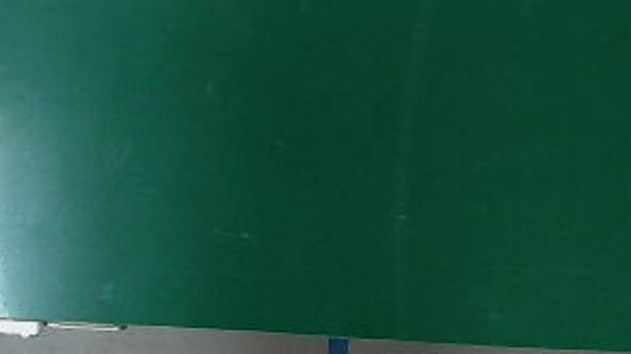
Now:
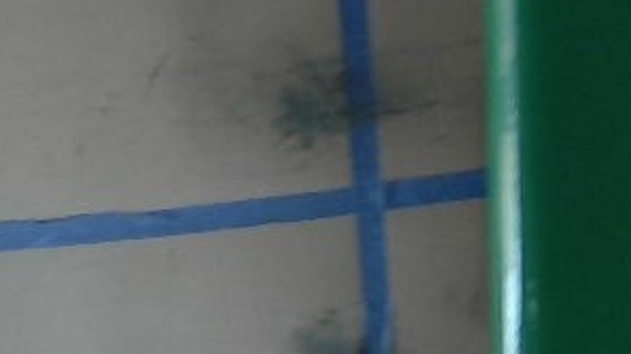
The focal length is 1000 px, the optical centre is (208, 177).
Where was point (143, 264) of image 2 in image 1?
out of view
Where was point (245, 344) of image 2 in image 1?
out of view
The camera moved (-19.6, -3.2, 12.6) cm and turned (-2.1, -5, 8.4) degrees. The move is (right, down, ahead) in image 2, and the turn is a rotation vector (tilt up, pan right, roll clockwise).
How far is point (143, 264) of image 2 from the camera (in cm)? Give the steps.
In image 1: out of view, so can't triangulate
Depth ~ 36.6 cm
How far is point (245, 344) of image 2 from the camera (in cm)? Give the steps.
In image 1: out of view, so can't triangulate
Depth ~ 37.1 cm
